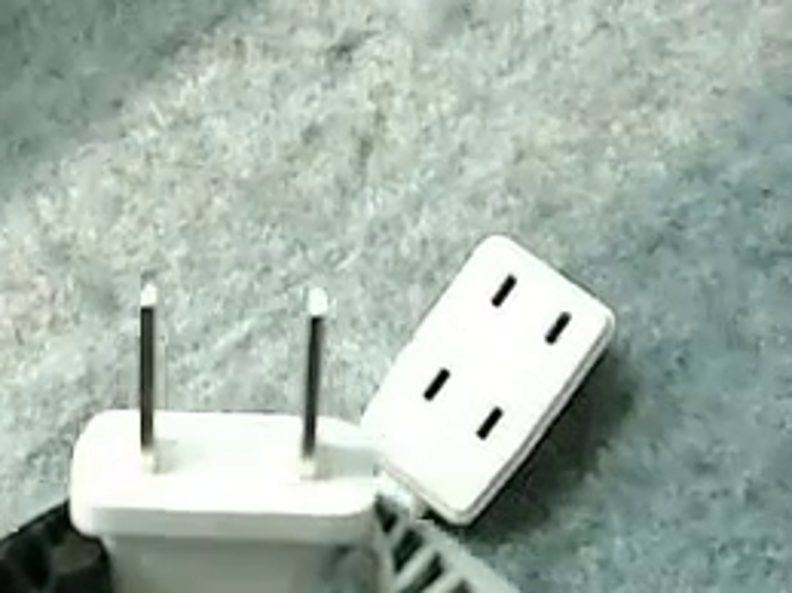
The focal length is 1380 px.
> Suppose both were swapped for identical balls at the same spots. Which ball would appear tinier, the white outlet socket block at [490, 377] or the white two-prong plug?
the white outlet socket block
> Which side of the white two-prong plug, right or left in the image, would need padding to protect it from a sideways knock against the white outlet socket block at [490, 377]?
right
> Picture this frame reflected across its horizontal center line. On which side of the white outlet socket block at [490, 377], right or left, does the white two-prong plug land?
left
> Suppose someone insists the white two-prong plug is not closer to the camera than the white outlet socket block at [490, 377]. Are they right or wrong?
wrong
